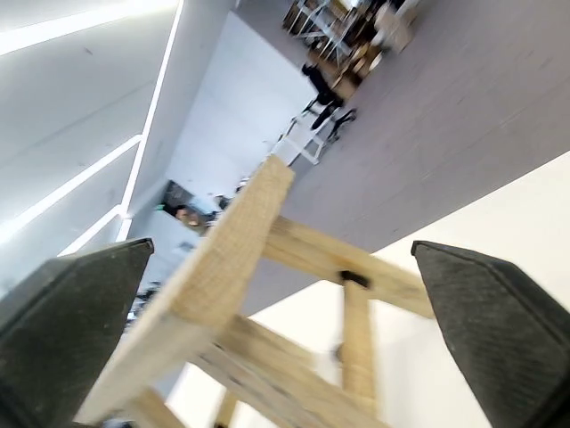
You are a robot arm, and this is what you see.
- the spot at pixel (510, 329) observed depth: 0.058 metres
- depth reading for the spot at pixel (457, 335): 0.075 metres
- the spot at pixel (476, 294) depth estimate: 0.067 metres
